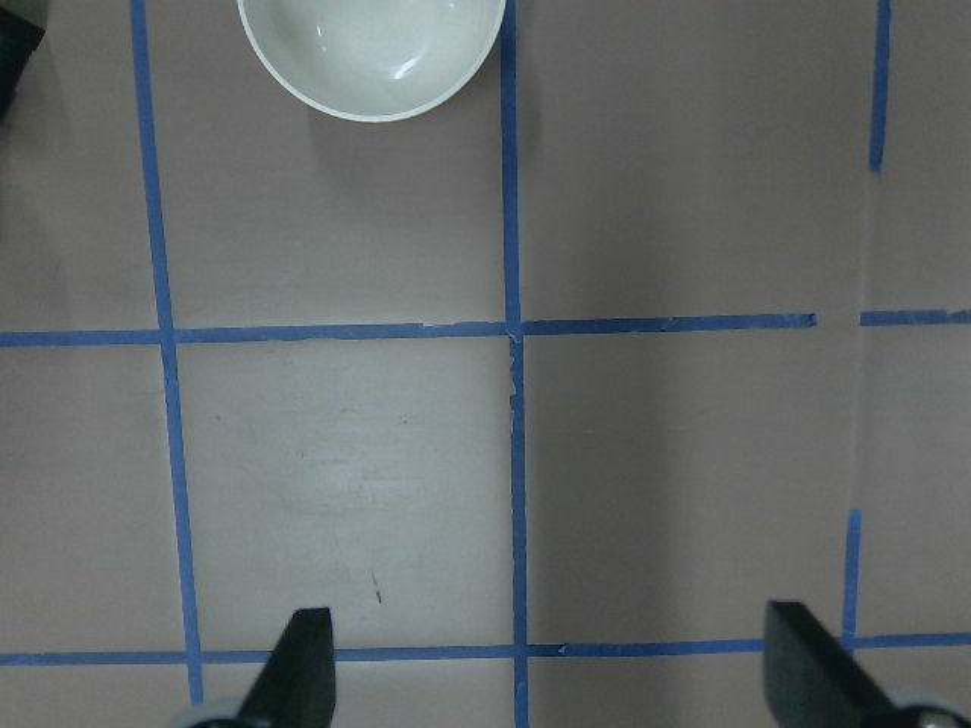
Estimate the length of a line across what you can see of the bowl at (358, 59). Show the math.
Physical span ≈ 12.8 cm
Edge pixels: (261, 60), (483, 60)
Apparent span = 483 − 261 = 222 px
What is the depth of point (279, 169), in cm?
47.1
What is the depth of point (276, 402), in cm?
49.2
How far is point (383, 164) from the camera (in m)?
0.47
